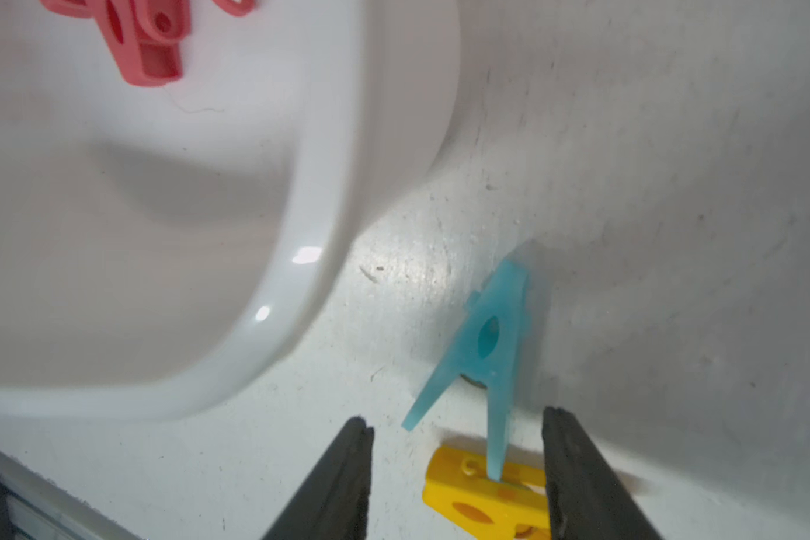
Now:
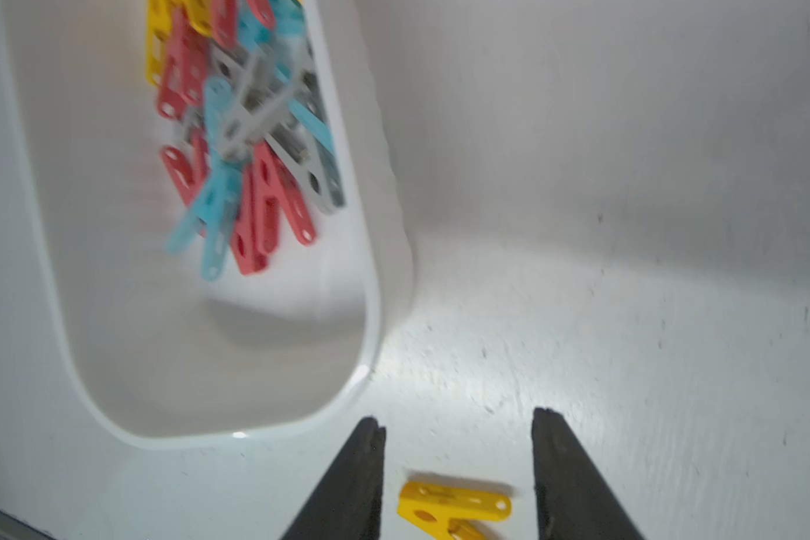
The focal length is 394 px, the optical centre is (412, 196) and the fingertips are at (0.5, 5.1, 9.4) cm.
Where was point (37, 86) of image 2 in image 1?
out of view
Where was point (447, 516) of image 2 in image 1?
[513, 520]
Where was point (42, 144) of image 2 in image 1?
out of view
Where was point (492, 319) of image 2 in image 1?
[629, 164]
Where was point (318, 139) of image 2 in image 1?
out of view
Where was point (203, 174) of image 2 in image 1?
out of view
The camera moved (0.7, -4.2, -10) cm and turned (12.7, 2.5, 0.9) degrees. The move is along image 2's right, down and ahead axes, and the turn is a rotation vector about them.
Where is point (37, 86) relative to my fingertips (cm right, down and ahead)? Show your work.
In image 1: out of view, so can't triangulate
Depth by eye ≈ 17.5 cm
Right of the camera ≈ -16.8 cm
Down from the camera ≈ -4.6 cm
From the fingertips = (right, down, depth) - fingertips = (-16.8, -4.6, 17.5) - (0.5, 5.1, 9.4) = (-17.3, -9.7, 8.1) cm
Would the fingertips close on that exact spot? no
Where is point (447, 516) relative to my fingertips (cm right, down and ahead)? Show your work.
In image 1: (513, 520)
Lens distortion: small
Without the rotation = (513, 520) rotated by (-12.7, -2.5, -0.9) degrees = (525, 695)
Disparity in y = 695 - 516 = 179 px
Pixels from centre = 695 - 196 = 499 px
Depth = (focal length · move down - pixels from centre · move ahead) / disparity = (394 · (-4.2) - 499 · (-10)) / 179 = (-1654.8 - (-4990)) / 179 = 3335.2 / 179 = 18.6 cm
Right of the camera ≈ 1.7 cm
Down from the camera ≈ 14.1 cm
From the fingertips = (right, down, depth) - fingertips = (1.7, 14.1, 18.6) - (0.5, 5.1, 9.4) = (1.2, 9.0, 9.2) cm
Would the fingertips close on that exact spot? no
